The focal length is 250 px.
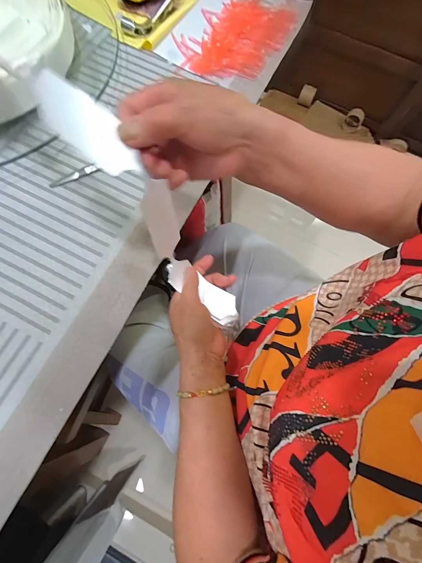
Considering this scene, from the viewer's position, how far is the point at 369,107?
127.7 cm

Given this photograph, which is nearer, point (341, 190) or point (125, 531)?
point (341, 190)

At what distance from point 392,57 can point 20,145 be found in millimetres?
1500

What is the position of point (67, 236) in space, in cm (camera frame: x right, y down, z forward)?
(-19.2, -5.9, 32.8)

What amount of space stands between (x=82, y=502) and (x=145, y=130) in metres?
1.066

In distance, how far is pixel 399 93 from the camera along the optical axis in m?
1.150

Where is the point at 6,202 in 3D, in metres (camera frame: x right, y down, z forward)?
(-0.282, -0.108, 0.338)

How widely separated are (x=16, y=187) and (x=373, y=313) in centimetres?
46.0

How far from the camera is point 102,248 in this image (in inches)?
12.81

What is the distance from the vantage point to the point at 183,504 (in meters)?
0.230

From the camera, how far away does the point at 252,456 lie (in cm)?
26.7

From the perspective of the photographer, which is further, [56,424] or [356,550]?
[56,424]

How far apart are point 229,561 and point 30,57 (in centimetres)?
60.2

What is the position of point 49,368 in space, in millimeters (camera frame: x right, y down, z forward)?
(-187, 101, 281)

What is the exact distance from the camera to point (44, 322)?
293mm

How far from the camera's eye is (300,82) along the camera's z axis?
1.326m

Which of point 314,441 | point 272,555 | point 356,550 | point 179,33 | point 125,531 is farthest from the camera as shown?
point 125,531

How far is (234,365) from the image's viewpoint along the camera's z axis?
35.3 centimetres

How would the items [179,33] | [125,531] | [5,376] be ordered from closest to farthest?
[5,376] < [179,33] < [125,531]

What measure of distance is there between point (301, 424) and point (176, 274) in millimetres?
210

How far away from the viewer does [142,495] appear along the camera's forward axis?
2.822ft

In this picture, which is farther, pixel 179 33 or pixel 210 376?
pixel 179 33

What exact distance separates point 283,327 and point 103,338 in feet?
0.732
